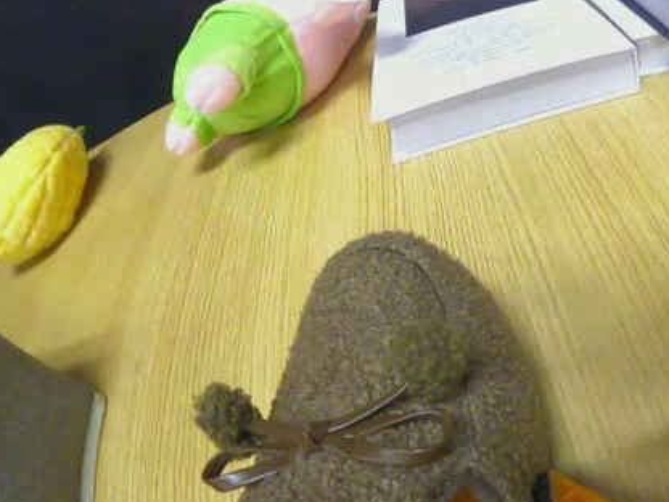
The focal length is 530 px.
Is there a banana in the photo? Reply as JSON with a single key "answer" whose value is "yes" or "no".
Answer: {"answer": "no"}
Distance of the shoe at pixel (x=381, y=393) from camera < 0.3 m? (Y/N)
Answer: Y.
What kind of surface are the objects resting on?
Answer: A light wood-grain table
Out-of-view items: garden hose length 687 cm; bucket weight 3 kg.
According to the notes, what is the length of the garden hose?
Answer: 687 cm
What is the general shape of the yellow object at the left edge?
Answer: Oval with ridges
